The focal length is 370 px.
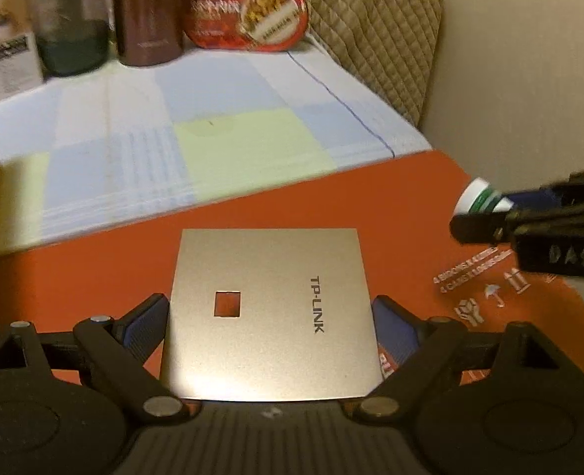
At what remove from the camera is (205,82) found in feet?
1.54

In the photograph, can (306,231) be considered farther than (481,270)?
No

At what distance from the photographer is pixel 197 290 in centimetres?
15.2

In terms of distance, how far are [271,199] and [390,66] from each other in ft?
2.07

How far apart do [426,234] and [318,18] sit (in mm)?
520

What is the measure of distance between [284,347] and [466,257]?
9.38 inches

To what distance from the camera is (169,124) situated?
394 mm

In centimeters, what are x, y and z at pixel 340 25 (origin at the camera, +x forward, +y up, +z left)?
(65.0, 42.1, -10.2)

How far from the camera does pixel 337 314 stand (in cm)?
14.9

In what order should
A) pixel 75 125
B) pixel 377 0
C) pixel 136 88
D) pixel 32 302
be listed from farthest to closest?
pixel 377 0, pixel 136 88, pixel 75 125, pixel 32 302

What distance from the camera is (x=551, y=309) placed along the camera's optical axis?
27.9 centimetres

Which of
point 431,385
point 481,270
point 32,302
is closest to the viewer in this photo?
point 431,385

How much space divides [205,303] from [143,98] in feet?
1.25

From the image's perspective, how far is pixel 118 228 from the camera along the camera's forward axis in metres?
0.29

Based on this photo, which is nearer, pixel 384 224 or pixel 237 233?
pixel 237 233

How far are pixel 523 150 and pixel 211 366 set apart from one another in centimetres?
89.3

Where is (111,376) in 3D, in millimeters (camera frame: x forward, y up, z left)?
(68, -30, 37)

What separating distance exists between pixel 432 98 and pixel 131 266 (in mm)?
960

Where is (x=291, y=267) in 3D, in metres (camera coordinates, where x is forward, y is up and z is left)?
(0.162, -0.013, 0.000)

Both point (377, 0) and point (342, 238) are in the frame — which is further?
point (377, 0)

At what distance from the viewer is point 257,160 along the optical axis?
0.37 meters

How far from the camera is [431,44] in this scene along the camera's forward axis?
2.585 ft

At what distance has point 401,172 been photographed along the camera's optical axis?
1.264 feet
